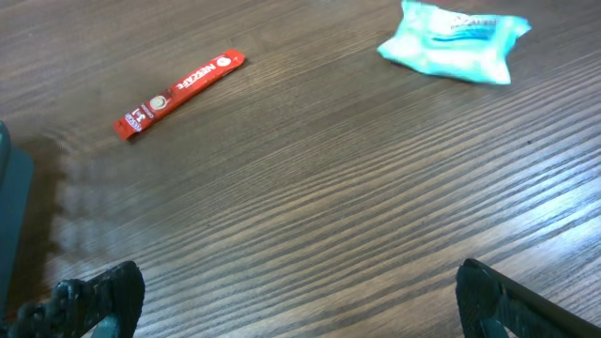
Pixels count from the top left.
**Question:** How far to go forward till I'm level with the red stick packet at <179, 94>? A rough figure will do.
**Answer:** 10 in.

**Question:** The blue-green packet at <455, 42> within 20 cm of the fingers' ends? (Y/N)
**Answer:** N.

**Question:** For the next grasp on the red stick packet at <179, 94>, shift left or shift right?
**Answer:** Left.

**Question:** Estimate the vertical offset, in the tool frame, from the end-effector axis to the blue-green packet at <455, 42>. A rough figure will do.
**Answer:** 2 in up.

